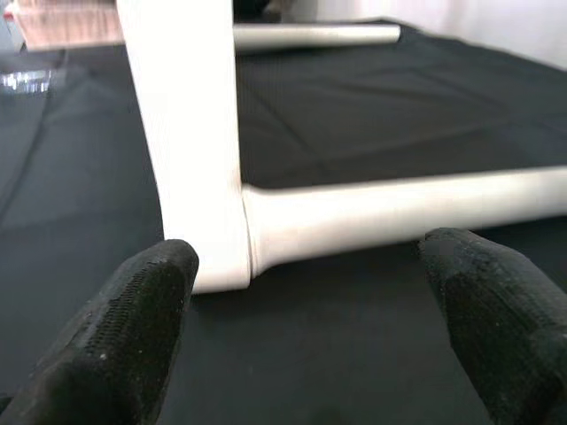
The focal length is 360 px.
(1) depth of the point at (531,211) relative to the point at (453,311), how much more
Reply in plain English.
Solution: The gap is 155 millimeters.
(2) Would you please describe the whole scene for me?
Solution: Two dark gripper fingers reach in from the bottom corners towards white, pipe-like pieces that meet at a corner on a black surface. Another white, pipe-like piece lies further back, and part of a pinkish container is visible at the top left.
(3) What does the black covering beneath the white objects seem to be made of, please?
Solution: It seems to be fabric.
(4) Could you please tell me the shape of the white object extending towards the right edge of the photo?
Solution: A long, straight cylinder
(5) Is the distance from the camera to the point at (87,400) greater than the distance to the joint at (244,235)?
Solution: No.
